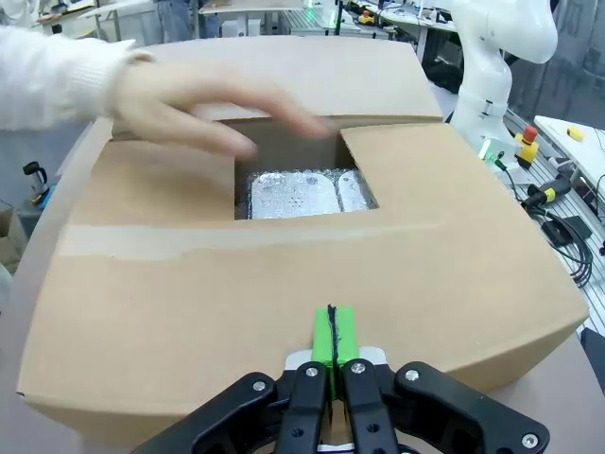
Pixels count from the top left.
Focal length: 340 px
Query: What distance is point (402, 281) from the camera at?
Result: Approx. 7.2 inches.
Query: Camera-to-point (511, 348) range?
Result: Approx. 6.1 inches.
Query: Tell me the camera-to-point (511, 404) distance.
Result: Approx. 8.8 inches.
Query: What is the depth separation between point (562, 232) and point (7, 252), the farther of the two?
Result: Approx. 26.0 inches.
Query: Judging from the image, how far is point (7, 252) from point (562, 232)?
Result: Approx. 82.6 inches.
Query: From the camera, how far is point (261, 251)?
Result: Approx. 7.7 inches.
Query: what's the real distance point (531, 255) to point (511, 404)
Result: Approx. 5.2 inches.
